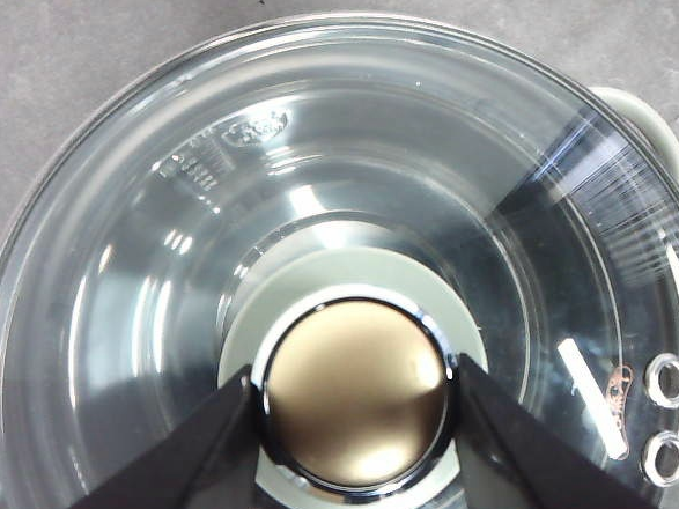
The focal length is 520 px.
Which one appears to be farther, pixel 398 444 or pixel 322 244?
pixel 322 244

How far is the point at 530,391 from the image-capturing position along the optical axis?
0.647 ft

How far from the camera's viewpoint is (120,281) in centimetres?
19.9

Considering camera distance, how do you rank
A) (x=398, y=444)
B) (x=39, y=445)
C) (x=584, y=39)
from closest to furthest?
(x=398, y=444)
(x=39, y=445)
(x=584, y=39)

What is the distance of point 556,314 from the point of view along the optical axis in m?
0.20

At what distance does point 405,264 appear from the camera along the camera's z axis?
0.14m

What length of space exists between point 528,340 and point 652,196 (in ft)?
0.23

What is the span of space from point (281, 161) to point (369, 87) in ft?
0.15

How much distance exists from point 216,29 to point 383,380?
30.0cm

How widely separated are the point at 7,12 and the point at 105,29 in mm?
67

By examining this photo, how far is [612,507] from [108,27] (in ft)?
1.25

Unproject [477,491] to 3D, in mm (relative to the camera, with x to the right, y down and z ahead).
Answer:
(24, 42, 93)

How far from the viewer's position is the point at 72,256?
0.613 feet

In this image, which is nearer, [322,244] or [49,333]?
[49,333]

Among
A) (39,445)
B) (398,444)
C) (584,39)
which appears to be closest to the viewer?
(398,444)

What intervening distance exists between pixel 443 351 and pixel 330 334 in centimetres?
2.6

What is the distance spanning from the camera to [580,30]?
34.1 cm

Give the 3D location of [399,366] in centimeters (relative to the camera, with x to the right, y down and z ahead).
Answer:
(1.3, 2.5, 11.7)

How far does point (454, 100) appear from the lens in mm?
193

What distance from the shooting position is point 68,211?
7.20 inches

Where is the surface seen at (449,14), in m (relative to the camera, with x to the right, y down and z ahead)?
(0.073, -0.159, 0.344)

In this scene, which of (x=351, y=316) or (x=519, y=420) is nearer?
(x=519, y=420)

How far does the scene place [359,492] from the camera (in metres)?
0.12
